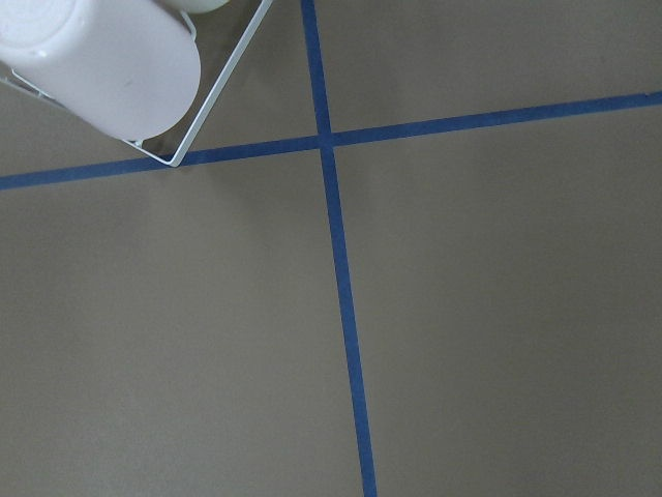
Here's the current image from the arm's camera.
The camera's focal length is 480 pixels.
the spot at column 585, row 254 observed depth = 35.2 cm
distance from camera to the spot at column 441, row 75 = 34.9 cm
camera depth of the spot at column 347, row 266 = 35.6 cm
